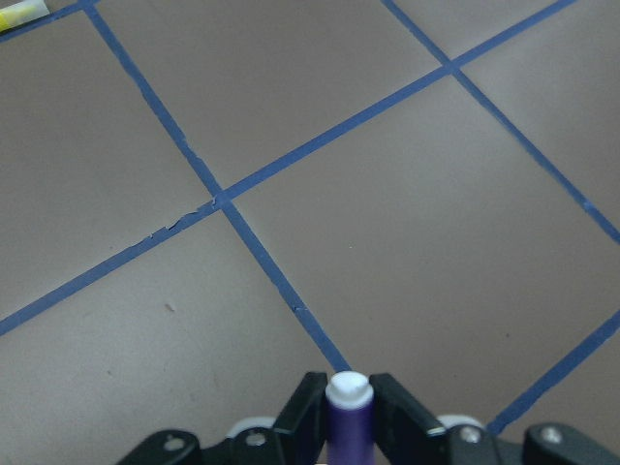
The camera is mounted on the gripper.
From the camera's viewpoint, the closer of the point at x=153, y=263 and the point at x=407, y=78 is the point at x=153, y=263.
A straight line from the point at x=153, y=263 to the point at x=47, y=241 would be 8 cm long.
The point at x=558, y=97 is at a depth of 40 cm.
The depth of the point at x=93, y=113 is 37 cm.
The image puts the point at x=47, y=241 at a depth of 33 cm.
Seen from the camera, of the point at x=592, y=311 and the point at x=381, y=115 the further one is the point at x=381, y=115.
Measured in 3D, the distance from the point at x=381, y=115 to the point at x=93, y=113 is 24 cm.
